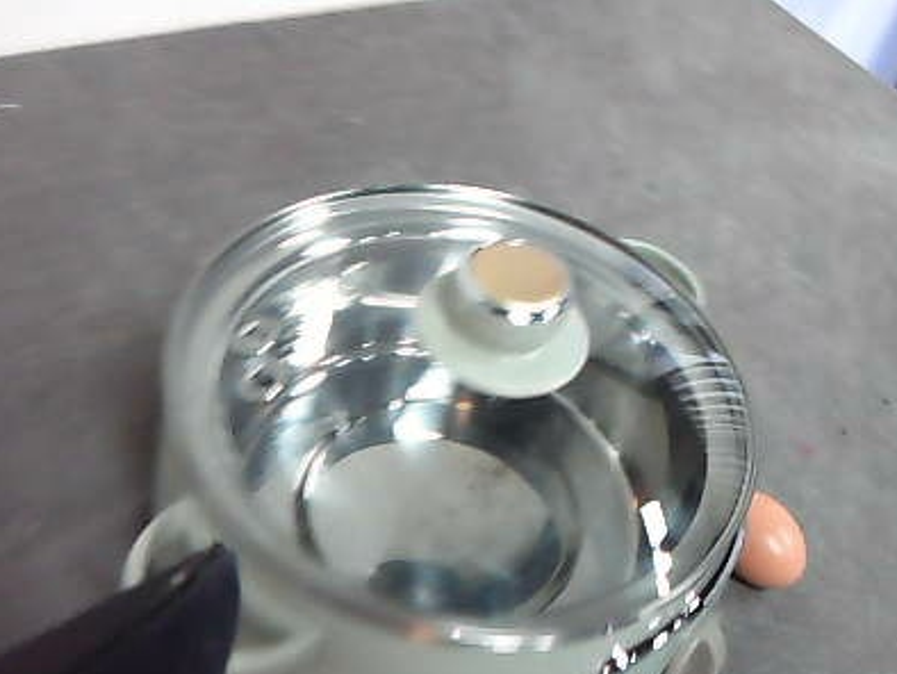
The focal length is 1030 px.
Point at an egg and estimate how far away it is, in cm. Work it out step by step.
Location: (768, 545)
Opposite edges: (767, 588), (784, 503)
Apparent size = √((784 − 767)² + (588 − 503)²) = 87 px
Physical size ≈ 4.6 cm
Depth = focal length × physical size / apparent size = 1030 × 4.6 / 87 = 54.5 cm
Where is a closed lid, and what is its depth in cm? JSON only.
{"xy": [456, 417], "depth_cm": 53.0}
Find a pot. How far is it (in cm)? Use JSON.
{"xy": [438, 520], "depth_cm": 50.4}
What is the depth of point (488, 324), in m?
0.379
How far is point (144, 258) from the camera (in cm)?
60.2
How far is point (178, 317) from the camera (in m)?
0.402
